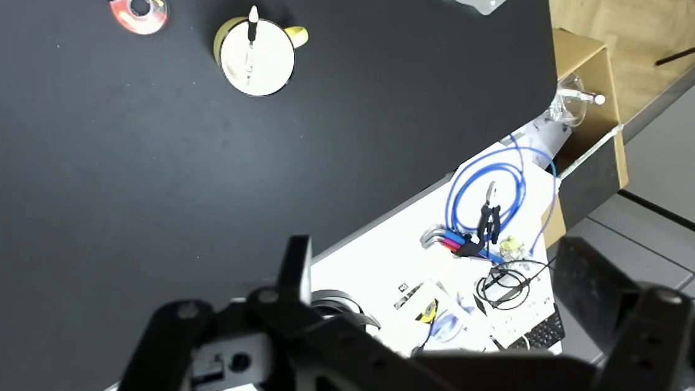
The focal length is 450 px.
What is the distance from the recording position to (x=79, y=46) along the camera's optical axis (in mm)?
561

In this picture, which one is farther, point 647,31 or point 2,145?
point 647,31

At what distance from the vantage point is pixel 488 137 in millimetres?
894

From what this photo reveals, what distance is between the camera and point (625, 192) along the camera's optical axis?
2.02 meters

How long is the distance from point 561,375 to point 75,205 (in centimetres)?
68.9

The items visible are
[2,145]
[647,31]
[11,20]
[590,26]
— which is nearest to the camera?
[11,20]

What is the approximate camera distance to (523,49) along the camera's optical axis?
33.01 inches

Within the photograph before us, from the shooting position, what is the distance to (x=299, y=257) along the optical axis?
5.44 inches

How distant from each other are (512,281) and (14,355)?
100.6 cm

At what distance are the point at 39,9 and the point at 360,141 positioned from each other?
1.540 feet

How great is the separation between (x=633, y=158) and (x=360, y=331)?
2.44 meters

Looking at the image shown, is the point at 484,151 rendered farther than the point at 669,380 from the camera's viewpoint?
Yes

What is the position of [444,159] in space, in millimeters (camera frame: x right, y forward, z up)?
(186, 871, 70)

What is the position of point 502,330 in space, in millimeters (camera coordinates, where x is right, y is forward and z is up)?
(407, 1185, -355)

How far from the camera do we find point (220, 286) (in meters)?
0.78

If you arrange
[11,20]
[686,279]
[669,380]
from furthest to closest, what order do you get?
1. [686,279]
2. [11,20]
3. [669,380]

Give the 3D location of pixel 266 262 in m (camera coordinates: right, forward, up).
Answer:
(-0.143, 0.802, -0.118)

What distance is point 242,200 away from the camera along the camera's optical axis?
0.73 meters

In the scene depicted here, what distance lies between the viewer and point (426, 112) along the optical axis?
808 millimetres

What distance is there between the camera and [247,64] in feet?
1.90

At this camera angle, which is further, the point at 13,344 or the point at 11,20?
the point at 13,344

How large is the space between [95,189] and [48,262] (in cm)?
12.9

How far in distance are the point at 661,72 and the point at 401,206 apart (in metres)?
1.99
